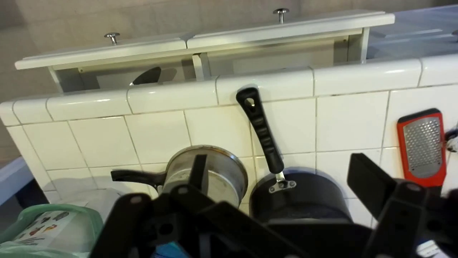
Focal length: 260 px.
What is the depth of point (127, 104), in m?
0.46
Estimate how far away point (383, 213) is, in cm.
9.2
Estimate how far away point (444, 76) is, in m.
0.39
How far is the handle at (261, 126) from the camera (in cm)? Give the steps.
Physical size ≈ 15.3 cm
Edges: (244, 88), (282, 170)
Size in pixels = sqrt((282 - 244)^2 + (170 - 88)^2) = 90 px
Depth = focal length * physical size / size in pixels = 260 * 15.3 / 90 = 44.2 cm
